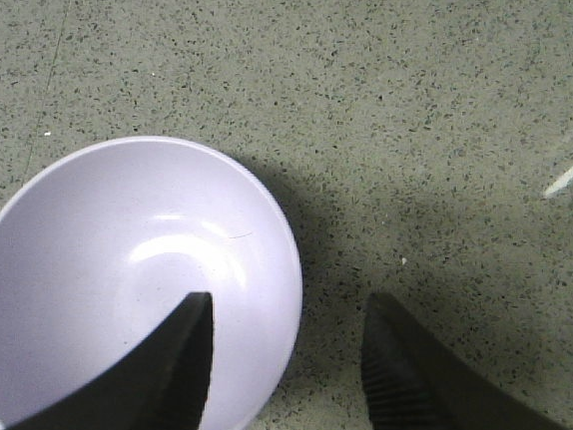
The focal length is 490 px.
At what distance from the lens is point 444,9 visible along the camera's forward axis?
30.1 cm

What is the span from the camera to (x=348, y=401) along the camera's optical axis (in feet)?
0.772

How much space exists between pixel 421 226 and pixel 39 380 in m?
0.190

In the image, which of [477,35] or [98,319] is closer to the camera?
[98,319]

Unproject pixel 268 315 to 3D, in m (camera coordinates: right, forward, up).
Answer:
(-0.008, 0.212, -0.043)

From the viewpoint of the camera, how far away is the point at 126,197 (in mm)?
238

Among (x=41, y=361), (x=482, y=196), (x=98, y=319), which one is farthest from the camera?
(x=482, y=196)

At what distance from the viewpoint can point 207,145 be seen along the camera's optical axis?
0.277m

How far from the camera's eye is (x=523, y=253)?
25.3cm

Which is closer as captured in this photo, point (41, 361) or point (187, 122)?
point (41, 361)

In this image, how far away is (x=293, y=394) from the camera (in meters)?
0.237

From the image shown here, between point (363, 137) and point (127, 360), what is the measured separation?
21.5 cm

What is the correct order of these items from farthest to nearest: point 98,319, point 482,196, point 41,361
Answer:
1. point 482,196
2. point 98,319
3. point 41,361

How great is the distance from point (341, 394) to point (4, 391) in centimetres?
14.1

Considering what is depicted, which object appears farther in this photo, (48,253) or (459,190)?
(459,190)

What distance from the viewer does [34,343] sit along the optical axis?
214 millimetres

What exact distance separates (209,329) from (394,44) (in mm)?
240

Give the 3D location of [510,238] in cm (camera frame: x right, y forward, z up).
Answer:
(11.5, 25.5, -1.2)

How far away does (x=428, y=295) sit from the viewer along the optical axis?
9.78 inches

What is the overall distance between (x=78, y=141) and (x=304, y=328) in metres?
0.164

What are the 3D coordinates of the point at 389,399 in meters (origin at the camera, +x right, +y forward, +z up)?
(0.020, 0.097, -0.036)

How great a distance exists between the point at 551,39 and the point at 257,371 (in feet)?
0.830

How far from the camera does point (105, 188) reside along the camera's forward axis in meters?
0.231
